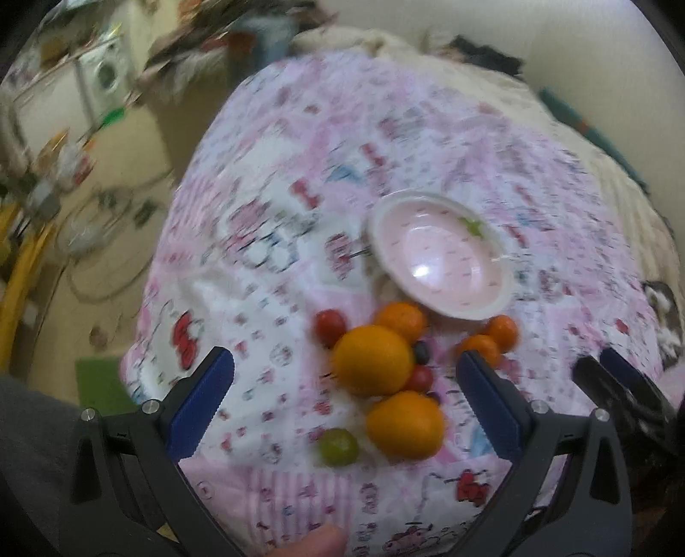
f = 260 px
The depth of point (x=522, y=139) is 574 mm.
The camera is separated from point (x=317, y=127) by 405 mm.
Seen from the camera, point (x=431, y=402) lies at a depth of 171 mm.
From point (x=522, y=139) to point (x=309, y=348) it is 811 mm.
